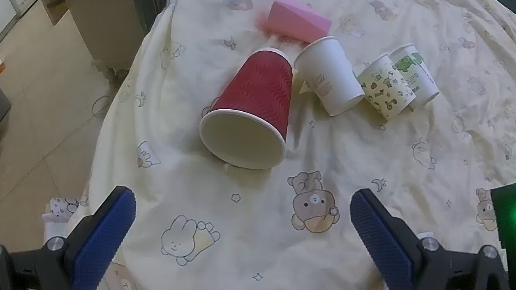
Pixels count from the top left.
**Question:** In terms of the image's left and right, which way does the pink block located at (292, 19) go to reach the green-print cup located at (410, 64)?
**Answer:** Right.

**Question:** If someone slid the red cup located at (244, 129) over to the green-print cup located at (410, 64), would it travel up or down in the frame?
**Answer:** Up.

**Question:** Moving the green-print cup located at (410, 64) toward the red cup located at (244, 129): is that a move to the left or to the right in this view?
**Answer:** Left.

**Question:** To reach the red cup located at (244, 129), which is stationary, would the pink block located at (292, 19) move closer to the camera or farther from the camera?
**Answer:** Closer.

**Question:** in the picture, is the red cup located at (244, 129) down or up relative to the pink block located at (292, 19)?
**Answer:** Down.

